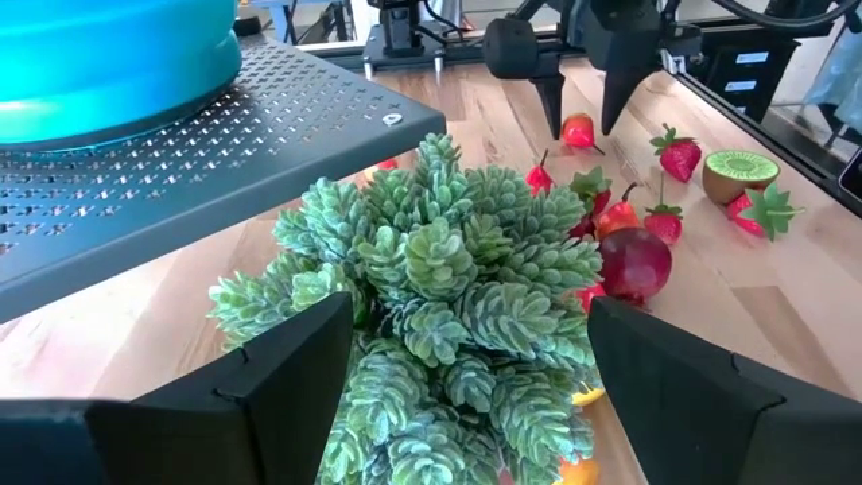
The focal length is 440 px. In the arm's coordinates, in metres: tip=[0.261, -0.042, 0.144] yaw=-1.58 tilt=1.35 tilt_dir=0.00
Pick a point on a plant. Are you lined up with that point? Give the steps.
Plant: pixel (450, 253)
Spot straight below the gripper: (473, 439)
Error right in the picture ~ -0.005 m
Error up in the picture ~ 0.014 m
Picture right, in the arm's axes = (cos(yaw), sin(yaw)) = (cos(-1.58), sin(-1.58)) = (-0.009, -1.000)
Picture up, in the arm's axes = (-sin(yaw), cos(yaw)) = (1.000, -0.009)
Move = error right * picture right + error up * picture up = -0.005 * (-0.009, -1.000) + 0.014 * (1.000, -0.009) = (0.014, 0.005) m
New position = tip + move = (0.261, -0.042) + (0.014, 0.005) = (0.275, -0.037) m
Distance to move = sqrt(0.014**2 + 0.005**2) = 0.015 m
Lined up (within 0.02 m)? 0.015 < 0.02, so yes
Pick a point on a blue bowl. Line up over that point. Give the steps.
Blue bowl: pixel (115, 66)
Spot straight below the gripper: (473, 439)
Error right in the picture ~ -0.142 m
Error up in the picture ~ 0.111 m
Picture right, in the arm's axes = (cos(yaw), sin(yaw)) = (cos(-1.58), sin(-1.58)) = (-0.009, -1.000)
Picture up, in the arm's axes = (-sin(yaw), cos(yaw)) = (1.000, -0.009)
Move = error right * picture right + error up * picture up = -0.142 * (-0.009, -1.000) + 0.111 * (1.000, -0.009) = (0.112, 0.141) m
New position = tip + move = (0.261, -0.042) + (0.112, 0.141) = (0.373, 0.099) m
Distance to move = sqrt(0.112**2 + 0.141**2) = 0.180 m
Already lined up (within 0.02 m)? 0.180 >= 0.02, so no
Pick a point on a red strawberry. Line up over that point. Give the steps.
Red strawberry: pixel (663, 222)
Spot straight below the gripper: (473, 439)
Error right in the picture ~ 0.160 m
Error up in the picture ~ 0.205 m
Picture right, in the arm's axes = (cos(yaw), sin(yaw)) = (cos(-1.58), sin(-1.58)) = (-0.009, -1.000)
Picture up, in the arm's axes = (-sin(yaw), cos(yaw)) = (1.000, -0.009)
Move = error right * picture right + error up * picture up = 0.160 * (-0.009, -1.000) + 0.205 * (1.000, -0.009) = (0.204, -0.162) m
New position = tip + move = (0.261, -0.042) + (0.204, -0.162) = (0.465, -0.204) m
Distance to move = sqrt(0.204**2 + (-0.162)**2) = 0.260 m
Already lined up (within 0.02 m)? 0.260 >= 0.02, so no
